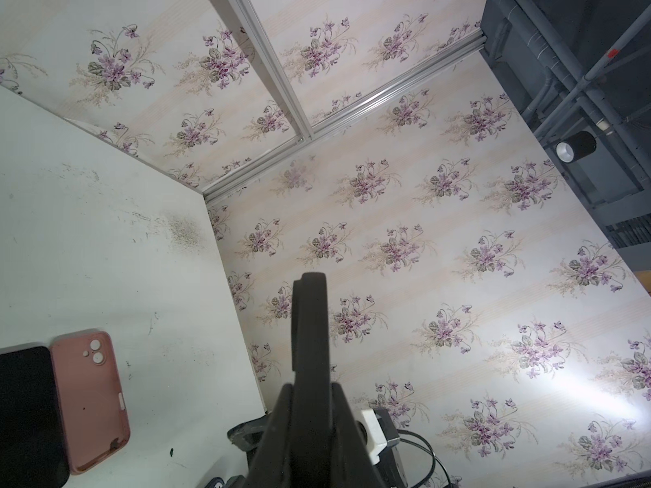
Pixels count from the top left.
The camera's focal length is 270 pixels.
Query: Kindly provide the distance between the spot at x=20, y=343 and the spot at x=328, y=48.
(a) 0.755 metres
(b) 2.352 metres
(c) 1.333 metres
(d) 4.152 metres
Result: a
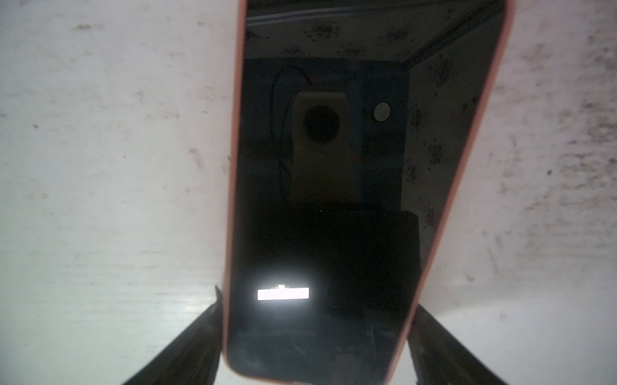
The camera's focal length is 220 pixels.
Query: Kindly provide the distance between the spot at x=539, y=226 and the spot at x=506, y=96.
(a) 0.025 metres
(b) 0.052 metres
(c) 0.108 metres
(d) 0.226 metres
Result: b
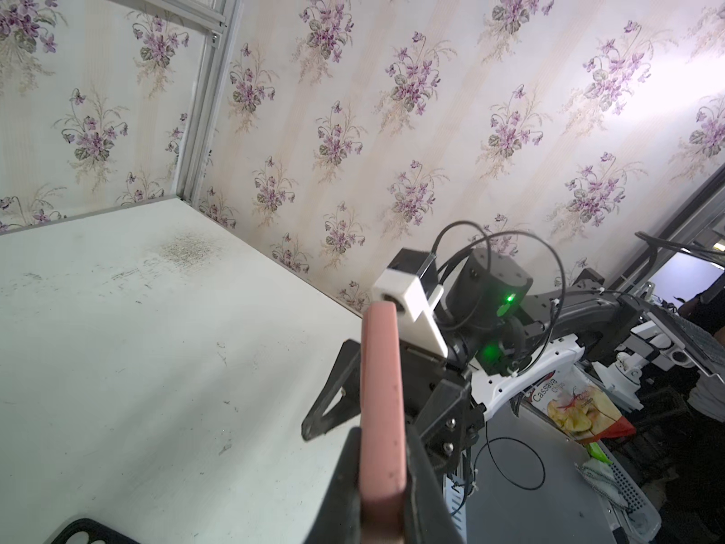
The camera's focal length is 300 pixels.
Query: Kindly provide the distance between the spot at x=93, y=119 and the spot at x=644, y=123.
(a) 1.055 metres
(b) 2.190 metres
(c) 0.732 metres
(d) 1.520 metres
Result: a
